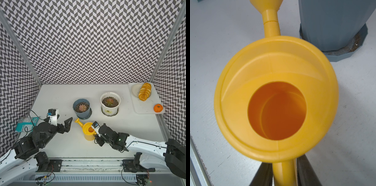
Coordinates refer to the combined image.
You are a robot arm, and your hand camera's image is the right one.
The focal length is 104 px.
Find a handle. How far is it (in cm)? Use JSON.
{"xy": [283, 168], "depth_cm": 6.8}
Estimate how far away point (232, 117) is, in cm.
6.9
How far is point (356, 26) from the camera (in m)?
0.16
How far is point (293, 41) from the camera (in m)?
0.08
